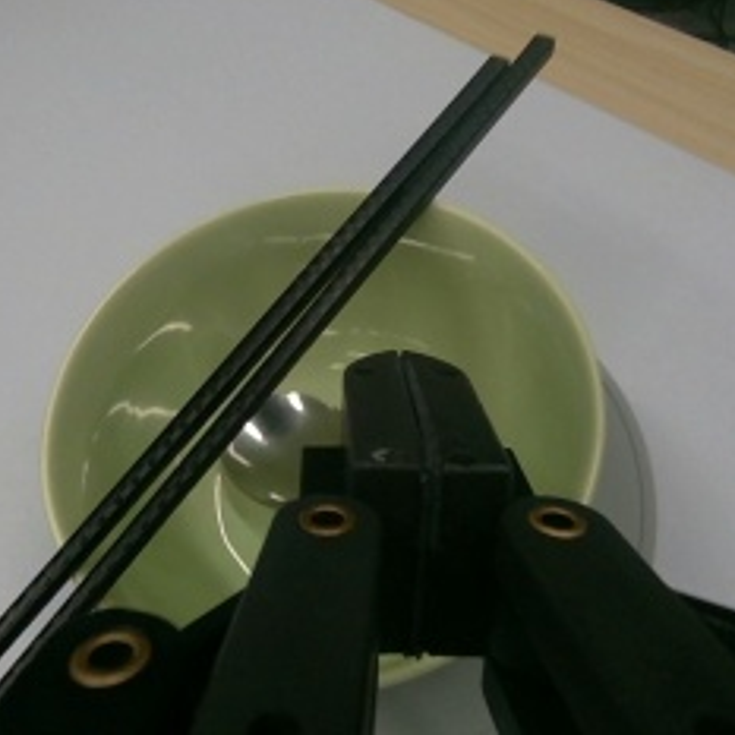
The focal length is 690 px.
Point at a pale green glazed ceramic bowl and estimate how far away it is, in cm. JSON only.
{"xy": [458, 301], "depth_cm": 18.5}
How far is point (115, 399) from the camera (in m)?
0.174
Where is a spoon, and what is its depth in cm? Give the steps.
Pixel: (294, 424)
Edge pixels: (247, 491), (318, 398)
Size in the image = sqrt((318 - 247)^2 + (491 - 398)^2) = 117 px
True size ≈ 3.4 cm
Distance from the camera = focal length * true size / size in the image = 690 * 3.4 / 117 = 20.1 cm
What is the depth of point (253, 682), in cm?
5.2
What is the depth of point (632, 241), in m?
0.251
